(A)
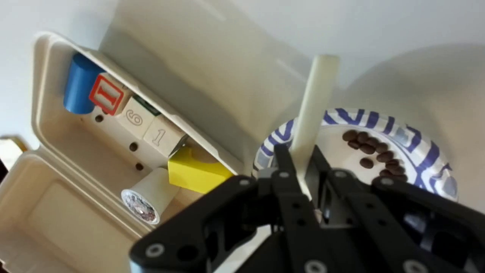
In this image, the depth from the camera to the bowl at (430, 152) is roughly eighteen centimetres.
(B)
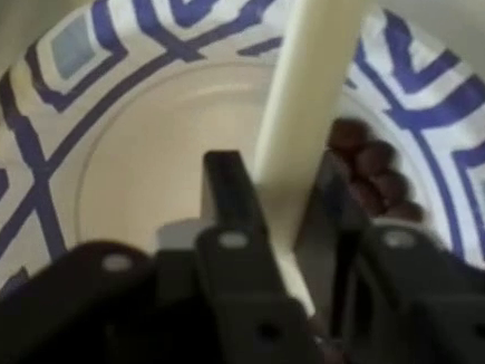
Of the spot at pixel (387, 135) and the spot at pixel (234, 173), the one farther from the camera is the spot at pixel (387, 135).
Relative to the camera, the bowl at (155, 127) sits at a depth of twenty-three centimetres.
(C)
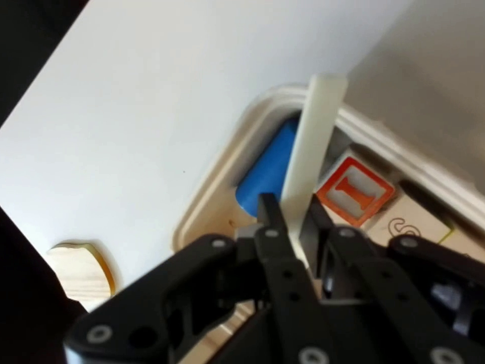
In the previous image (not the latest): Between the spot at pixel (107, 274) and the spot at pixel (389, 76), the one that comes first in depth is the spot at pixel (107, 274).
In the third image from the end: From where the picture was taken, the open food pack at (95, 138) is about thirty-four centimetres away.
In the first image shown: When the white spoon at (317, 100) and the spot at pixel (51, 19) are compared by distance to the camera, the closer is the white spoon at (317, 100).
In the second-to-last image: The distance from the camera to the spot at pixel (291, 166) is sixteen centimetres.
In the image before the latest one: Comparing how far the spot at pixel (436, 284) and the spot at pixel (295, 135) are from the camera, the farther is the spot at pixel (295, 135).
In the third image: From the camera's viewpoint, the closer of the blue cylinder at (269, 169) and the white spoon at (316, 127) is the white spoon.
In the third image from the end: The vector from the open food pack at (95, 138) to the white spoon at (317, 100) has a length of twenty-nine centimetres.
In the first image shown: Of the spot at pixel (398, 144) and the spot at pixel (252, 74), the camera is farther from the spot at pixel (252, 74).
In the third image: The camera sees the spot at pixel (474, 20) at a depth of eighteen centimetres.
